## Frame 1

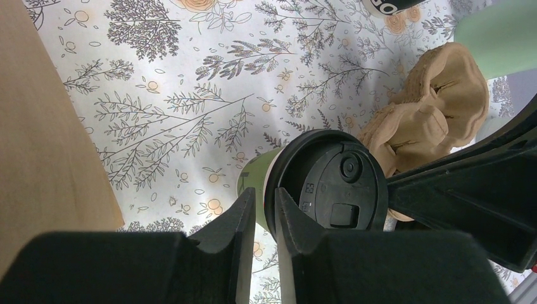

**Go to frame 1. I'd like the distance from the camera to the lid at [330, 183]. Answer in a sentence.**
The depth is 15.6 centimetres.

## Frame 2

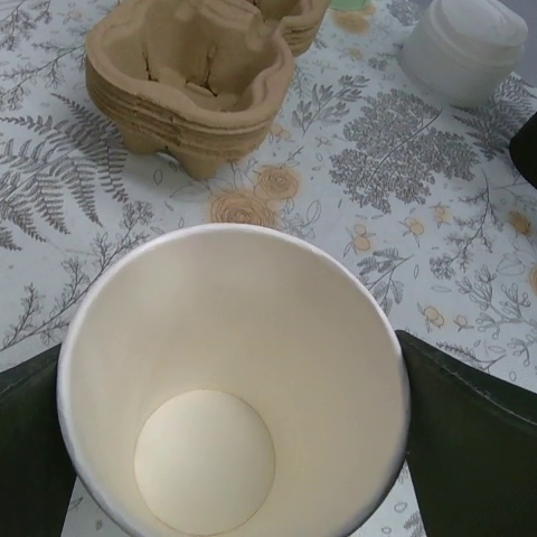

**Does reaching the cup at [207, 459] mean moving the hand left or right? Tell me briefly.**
Going by the photo, left.

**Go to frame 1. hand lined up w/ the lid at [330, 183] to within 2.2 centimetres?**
No

